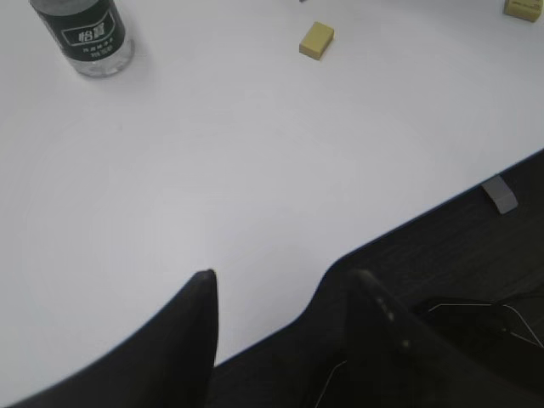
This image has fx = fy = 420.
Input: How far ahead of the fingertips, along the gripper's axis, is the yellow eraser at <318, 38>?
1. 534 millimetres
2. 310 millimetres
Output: 2
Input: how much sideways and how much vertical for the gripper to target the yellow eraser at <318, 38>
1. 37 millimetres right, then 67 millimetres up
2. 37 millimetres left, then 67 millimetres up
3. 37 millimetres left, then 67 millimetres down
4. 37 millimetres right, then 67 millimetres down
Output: 1
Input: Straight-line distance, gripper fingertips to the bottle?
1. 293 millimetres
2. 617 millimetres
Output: 1
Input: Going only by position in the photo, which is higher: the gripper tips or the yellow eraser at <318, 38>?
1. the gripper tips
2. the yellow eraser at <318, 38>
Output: 2
